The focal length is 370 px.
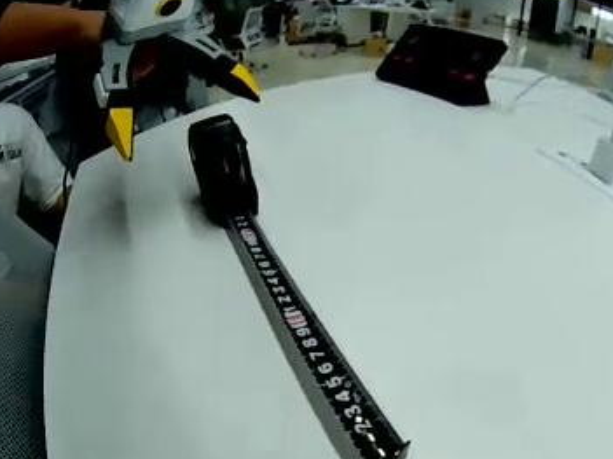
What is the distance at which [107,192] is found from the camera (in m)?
0.444

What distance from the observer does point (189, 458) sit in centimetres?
16.5

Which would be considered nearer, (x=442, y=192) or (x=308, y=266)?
(x=308, y=266)

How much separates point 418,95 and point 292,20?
15.395 ft

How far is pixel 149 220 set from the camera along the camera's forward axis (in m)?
0.360

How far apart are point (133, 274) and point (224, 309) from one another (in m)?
0.108

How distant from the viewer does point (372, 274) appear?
0.249 m

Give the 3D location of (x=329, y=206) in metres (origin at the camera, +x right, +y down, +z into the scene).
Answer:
(0.019, -0.020, 0.322)

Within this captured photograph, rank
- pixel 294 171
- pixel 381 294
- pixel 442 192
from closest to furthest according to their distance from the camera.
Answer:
pixel 381 294, pixel 442 192, pixel 294 171

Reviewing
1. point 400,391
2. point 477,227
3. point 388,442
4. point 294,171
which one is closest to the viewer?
point 388,442

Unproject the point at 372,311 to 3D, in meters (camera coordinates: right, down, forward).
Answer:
(0.041, 0.051, 0.223)

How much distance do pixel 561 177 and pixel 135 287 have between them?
431 mm

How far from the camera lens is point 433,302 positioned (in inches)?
8.75

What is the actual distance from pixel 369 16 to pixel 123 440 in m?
4.915

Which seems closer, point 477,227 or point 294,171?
point 477,227

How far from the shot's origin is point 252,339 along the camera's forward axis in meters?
0.222

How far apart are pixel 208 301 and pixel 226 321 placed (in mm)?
27

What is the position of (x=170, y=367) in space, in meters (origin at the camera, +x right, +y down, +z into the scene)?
(-0.090, 0.083, 0.214)

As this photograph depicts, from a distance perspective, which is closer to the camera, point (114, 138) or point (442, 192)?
point (114, 138)

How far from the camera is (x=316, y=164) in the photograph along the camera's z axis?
388 mm

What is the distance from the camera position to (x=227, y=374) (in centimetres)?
20.4

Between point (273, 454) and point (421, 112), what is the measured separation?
46.7 centimetres

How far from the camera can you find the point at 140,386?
0.206m
